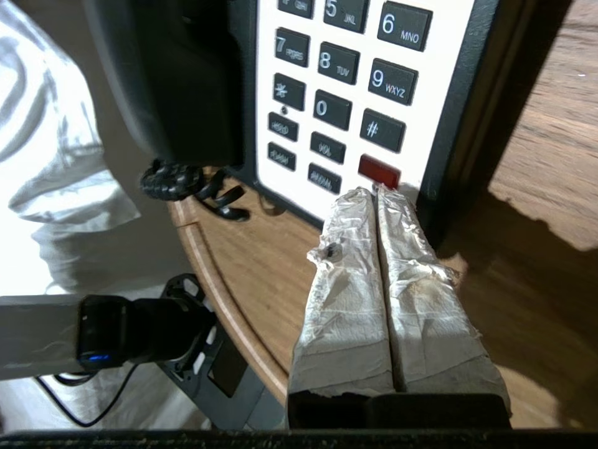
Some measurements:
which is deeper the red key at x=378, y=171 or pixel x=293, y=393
The red key at x=378, y=171 sits farther back.
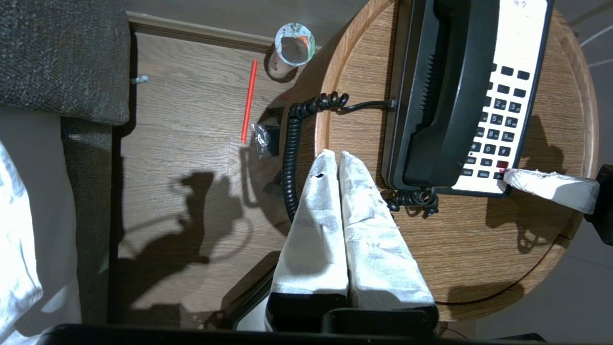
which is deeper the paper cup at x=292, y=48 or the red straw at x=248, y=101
The red straw sits farther back.
